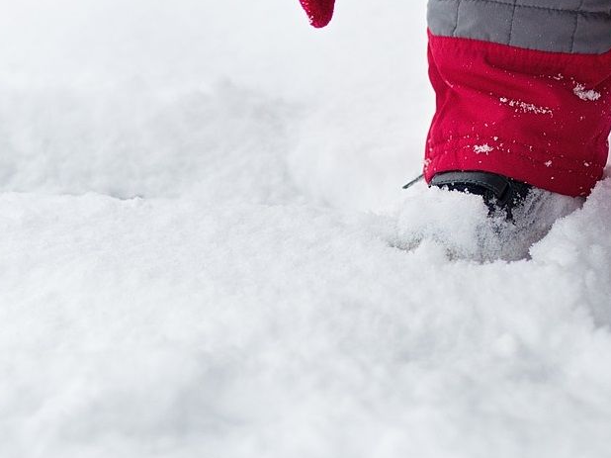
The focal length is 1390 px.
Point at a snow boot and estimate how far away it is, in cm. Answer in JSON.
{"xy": [509, 211], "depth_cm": 84.8}
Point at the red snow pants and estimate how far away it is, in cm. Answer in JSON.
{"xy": [587, 14], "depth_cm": 88.9}
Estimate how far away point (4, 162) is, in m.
0.959
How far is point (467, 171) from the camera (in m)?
0.864
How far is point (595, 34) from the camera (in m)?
0.894
